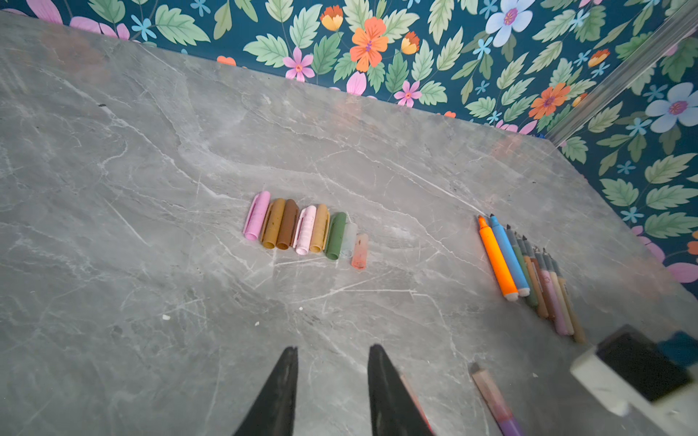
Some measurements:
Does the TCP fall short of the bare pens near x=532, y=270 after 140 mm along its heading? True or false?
True
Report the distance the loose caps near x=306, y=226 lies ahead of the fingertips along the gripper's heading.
17.5 cm
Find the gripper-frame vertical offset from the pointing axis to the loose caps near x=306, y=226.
3.7 cm down
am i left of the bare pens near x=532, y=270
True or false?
True
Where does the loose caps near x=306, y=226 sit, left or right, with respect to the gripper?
Left
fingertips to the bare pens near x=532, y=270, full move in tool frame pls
27.3 cm right; 11.8 cm down; 20.4 cm forward
